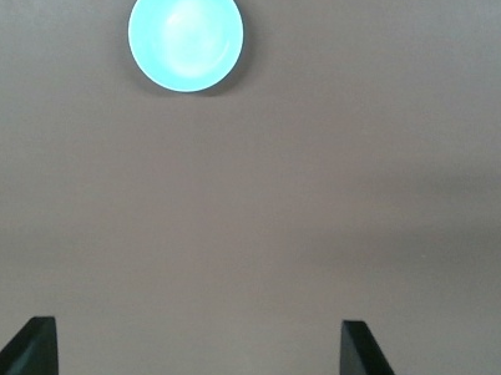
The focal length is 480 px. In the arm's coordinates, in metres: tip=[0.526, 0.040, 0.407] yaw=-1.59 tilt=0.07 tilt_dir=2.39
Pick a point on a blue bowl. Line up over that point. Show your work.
Blue bowl: pixel (186, 23)
Spot straight below the gripper: (239, 146)
Error right in the image ≈ -0.058 m
Error up in the image ≈ 0.140 m
Image right, in the arm's axes = (cos(yaw), sin(yaw)) = (cos(-1.59), sin(-1.59)) = (-0.019, -1.000)
Image up, in the arm's axes = (-sin(yaw), cos(yaw)) = (1.000, -0.019)
Move = error right × image right + error up × image up = -0.058 × (-0.019, -1.000) + 0.140 × (1.000, -0.019) = (0.141, 0.055) m
Goal = tip + move = (0.526, 0.040) + (0.141, 0.055) = (0.667, 0.095) m
Length of the move = √(0.141² + 0.055²) = 0.151 m
Lined up before the move (within 0.02 m)? 0.151 ≥ 0.02, so no
